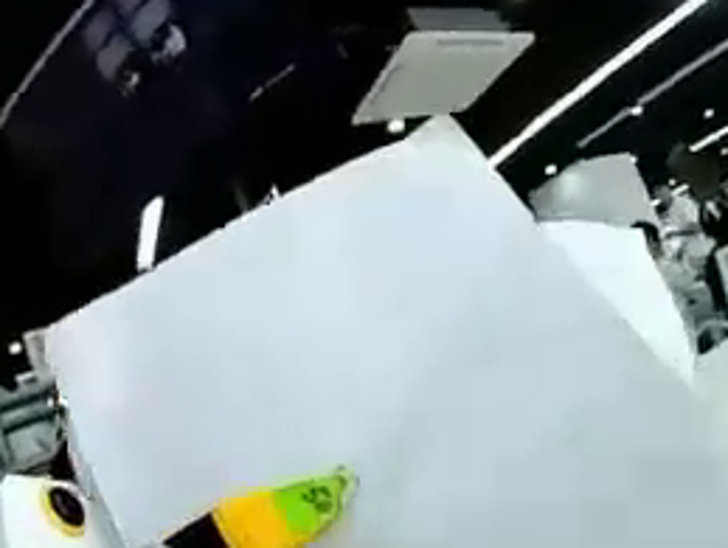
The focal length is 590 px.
Prompt: Give the 3D distance separating the spot at pixel [147, 512] and the spot at pixel [91, 540]. Tell me briefly.
Response: Roughly 0.038 m in a straight line.

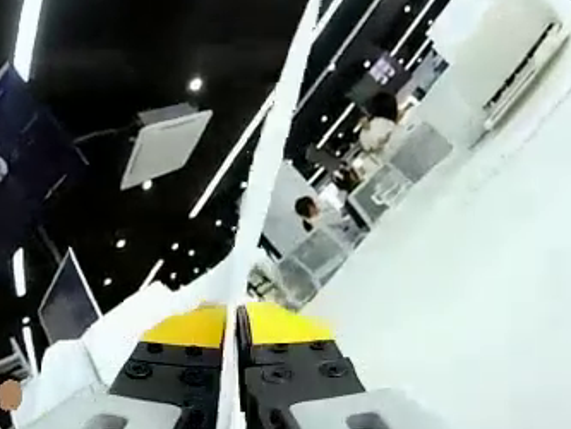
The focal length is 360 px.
Prompt: Give the 3D distance separating the spot at pixel [158, 31] and the spot at pixel [7, 253]. Tell me briefly.
Response: Roughly 2.458 m in a straight line.

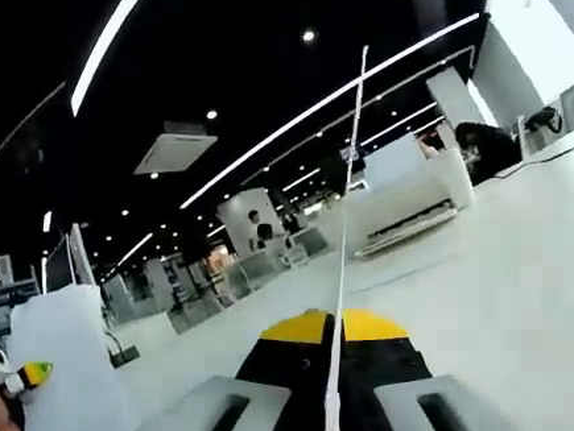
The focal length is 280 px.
Prompt: Give the 3D distance separating the spot at pixel [141, 327] and the spot at pixel [447, 90]. Tell me briefly.
Response: Roughly 5.900 m in a straight line.

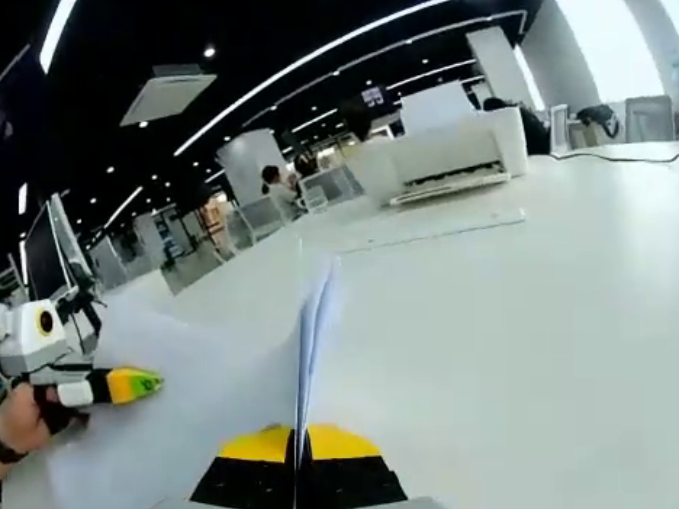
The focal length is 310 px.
Prompt: Give the 3D distance separating the spot at pixel [293, 356] and the spot at pixel [48, 316]. Tell me briefly.
Response: Roughly 0.243 m in a straight line.

